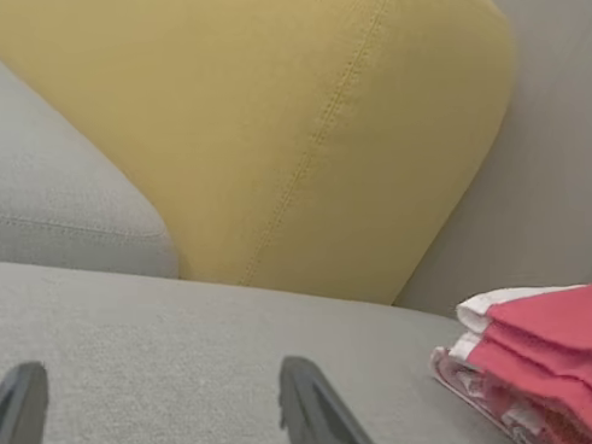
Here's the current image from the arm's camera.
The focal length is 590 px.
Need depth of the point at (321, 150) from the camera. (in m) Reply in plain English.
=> The estimated depth of the point at (321, 150) from the camera is 0.628 m.
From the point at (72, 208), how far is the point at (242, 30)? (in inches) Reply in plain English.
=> The point at (242, 30) lies at a distance from the point at (72, 208) of about 11.1 in.
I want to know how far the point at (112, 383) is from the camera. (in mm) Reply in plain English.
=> The distance between the lens and the point at (112, 383) is 243 mm.
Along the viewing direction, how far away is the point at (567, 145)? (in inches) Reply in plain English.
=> In this image, the depth of the point at (567, 145) is roughly 30.5 in.
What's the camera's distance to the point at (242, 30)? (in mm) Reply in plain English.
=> The z-distance from the camera to the point at (242, 30) is 690 mm.
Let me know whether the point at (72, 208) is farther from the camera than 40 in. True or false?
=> false
